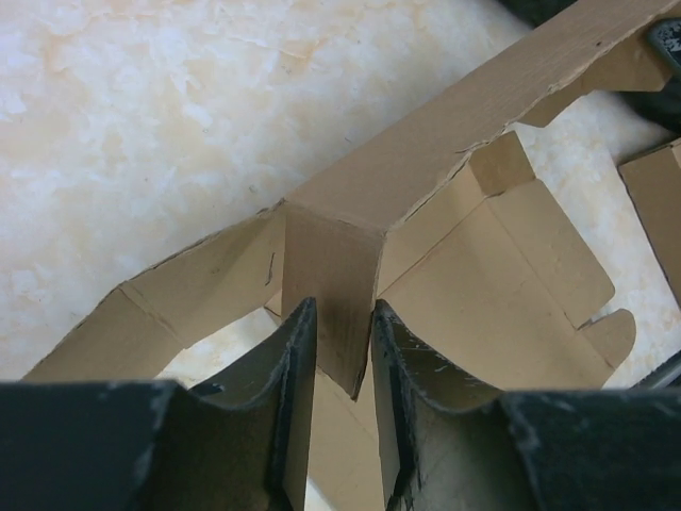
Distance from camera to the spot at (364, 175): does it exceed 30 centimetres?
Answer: No.
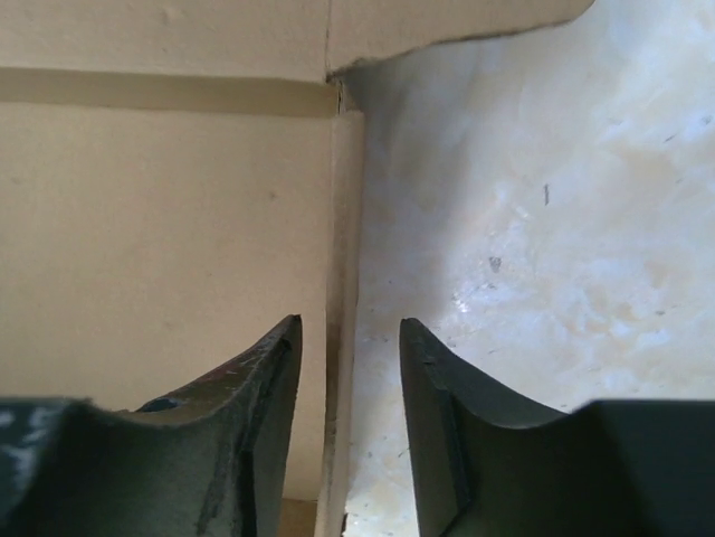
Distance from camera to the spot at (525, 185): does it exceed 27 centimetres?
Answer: No.
